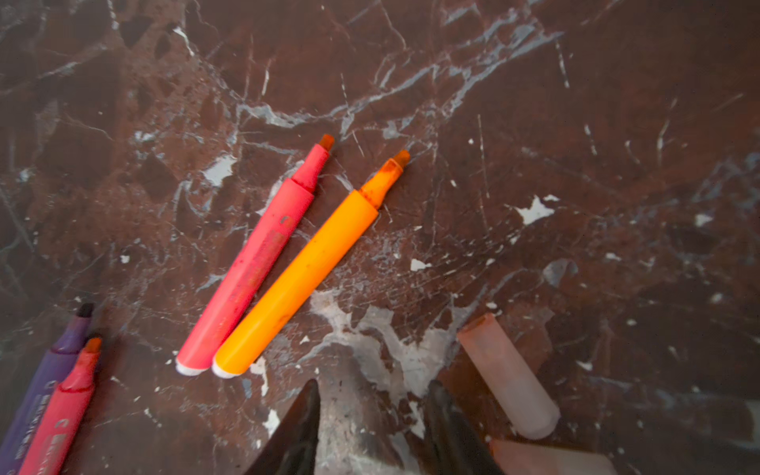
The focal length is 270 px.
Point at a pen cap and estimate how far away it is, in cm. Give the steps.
Pixel: (526, 403)
Opposite edges: (491, 391), (528, 366)
Size in pixels = √((528 − 491)² + (391 − 366)²) = 45 px
Physical size ≈ 1.5 cm
Depth = focal length × physical size ÷ size in pixels = 270 × 1.5 ÷ 45 = 9.0 cm
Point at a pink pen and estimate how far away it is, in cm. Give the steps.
Pixel: (254, 261)
Opposite edges: (185, 374), (331, 136)
Size in pixels = √((331 − 185)² + (374 − 136)²) = 279 px
Physical size ≈ 12.3 cm
Depth = focal length × physical size ÷ size in pixels = 270 × 12.3 ÷ 279 = 11.9 cm
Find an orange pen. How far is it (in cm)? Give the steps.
Pixel: (354, 215)
Opposite edges: (218, 375), (408, 152)
Size in pixels = √((408 − 218)² + (375 − 152)²) = 293 px
Physical size ≈ 12.2 cm
Depth = focal length × physical size ÷ size in pixels = 270 × 12.2 ÷ 293 = 11.2 cm
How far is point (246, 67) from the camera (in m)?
0.153
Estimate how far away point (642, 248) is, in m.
0.096
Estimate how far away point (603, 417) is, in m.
0.092
